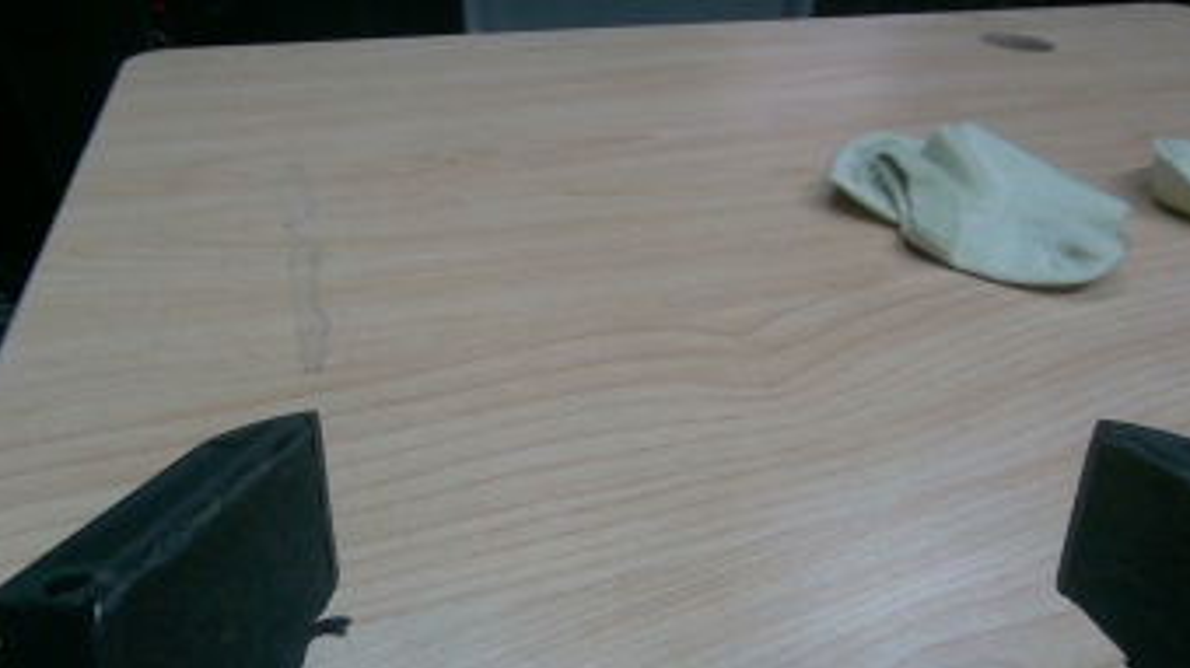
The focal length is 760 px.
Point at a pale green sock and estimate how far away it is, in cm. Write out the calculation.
Position in the image: (985, 204)
Edge pixels: (862, 140), (1105, 271)
Size in the image = √((1105 − 862)² + (271 − 140)²) = 276 px
True size ≈ 10.4 cm
Distance = focal length × true size ÷ size in the image = 760 × 10.4 ÷ 276 = 28.6 cm
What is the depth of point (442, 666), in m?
0.140
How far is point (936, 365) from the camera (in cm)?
22.0
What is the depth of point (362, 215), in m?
0.282
